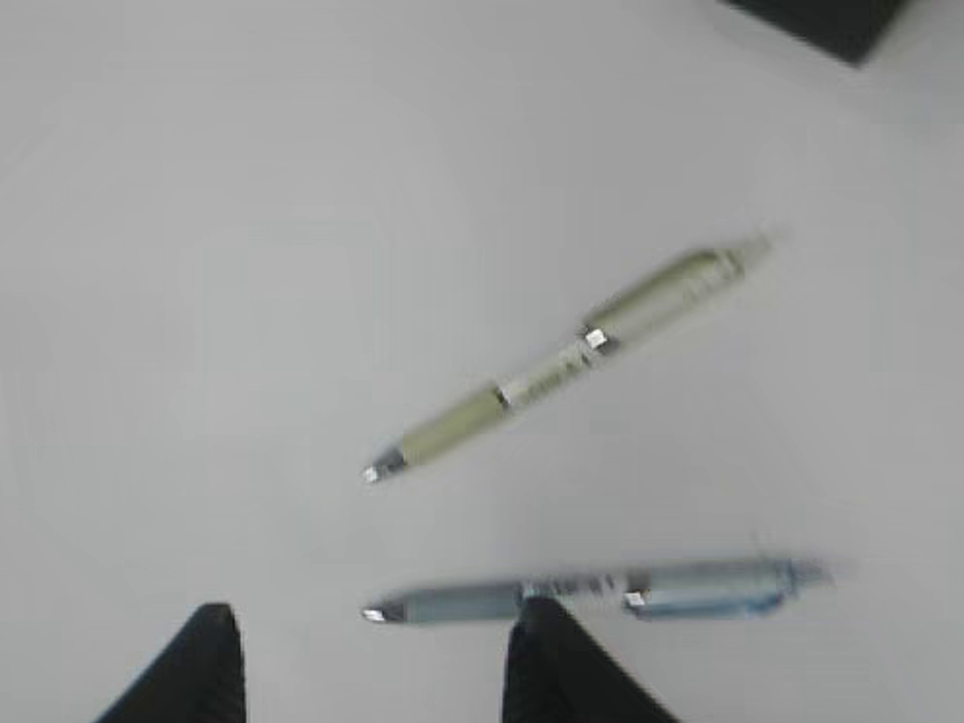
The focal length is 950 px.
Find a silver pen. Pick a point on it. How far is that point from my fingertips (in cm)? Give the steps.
Where the fingertips would meet: at (367, 628), depth ≈ 12.1 cm
Silver pen: at (753, 586), depth ≈ 30.1 cm
Ahead = object depth − fingertip depth = 30.1 − 12.1 = 18.0 cm
Right of the fingertips ≈ 12.0 cm
Down from the fingertips ≈ 2.4 cm
Total distance = √(ahead² + right² + down²) = √(18.0² + 12.0² + 2.4²) = 21.8 cm
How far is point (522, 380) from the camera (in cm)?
31.1
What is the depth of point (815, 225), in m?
0.302
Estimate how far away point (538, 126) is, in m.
0.322
